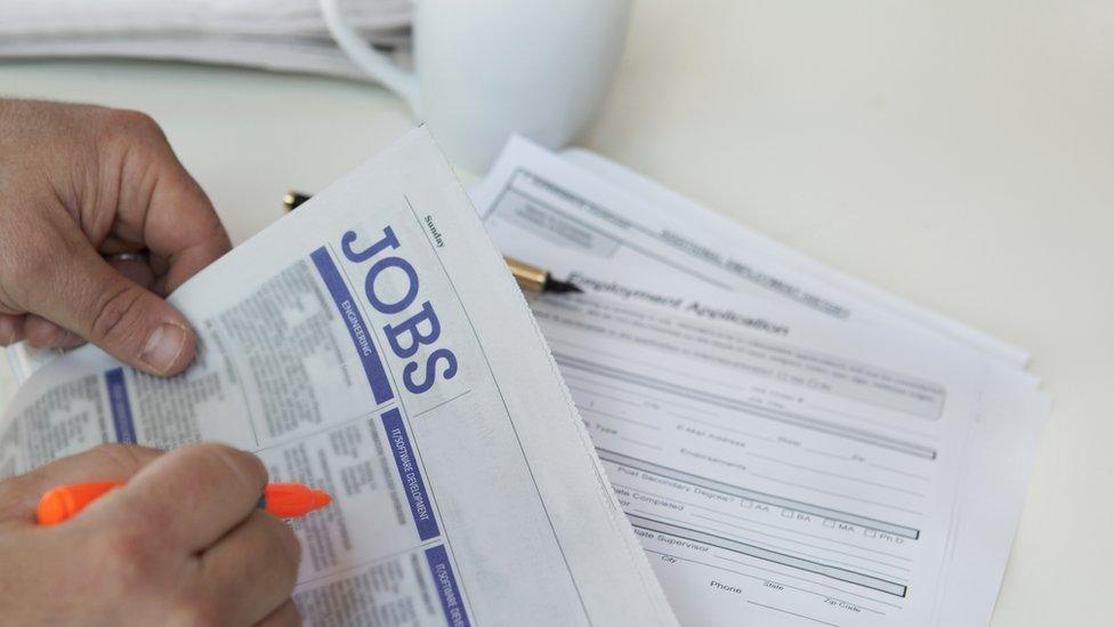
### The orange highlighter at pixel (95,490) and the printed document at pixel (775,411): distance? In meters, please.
Around 0.273m.

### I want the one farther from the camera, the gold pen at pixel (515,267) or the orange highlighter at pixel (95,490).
The gold pen sits farther back.

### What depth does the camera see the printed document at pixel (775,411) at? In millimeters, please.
Looks like 578mm.

